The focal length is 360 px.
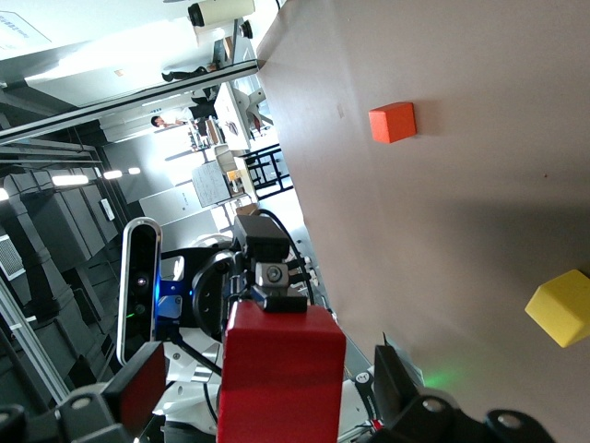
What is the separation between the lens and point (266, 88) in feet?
4.380

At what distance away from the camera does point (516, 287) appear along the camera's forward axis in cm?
45.8

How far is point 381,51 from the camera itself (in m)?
0.560

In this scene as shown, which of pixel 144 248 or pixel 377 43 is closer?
pixel 144 248

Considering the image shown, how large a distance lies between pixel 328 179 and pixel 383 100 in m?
0.440

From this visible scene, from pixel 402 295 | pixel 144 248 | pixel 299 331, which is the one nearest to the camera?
pixel 299 331

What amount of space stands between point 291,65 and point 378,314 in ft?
2.454

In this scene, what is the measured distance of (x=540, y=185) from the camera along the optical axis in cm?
37.1

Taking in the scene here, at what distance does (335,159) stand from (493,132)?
21.12 inches

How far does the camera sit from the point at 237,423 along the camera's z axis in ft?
0.479

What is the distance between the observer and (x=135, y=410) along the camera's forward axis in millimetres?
121

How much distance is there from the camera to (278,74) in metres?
1.129

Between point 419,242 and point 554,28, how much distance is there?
0.407 m

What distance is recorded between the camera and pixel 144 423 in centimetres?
12.8

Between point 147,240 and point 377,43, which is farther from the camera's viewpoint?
point 377,43

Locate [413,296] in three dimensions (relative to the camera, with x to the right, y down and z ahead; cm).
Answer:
(25.0, 15.9, 76.8)

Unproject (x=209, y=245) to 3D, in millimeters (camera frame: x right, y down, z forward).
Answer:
(-70, 18, 284)
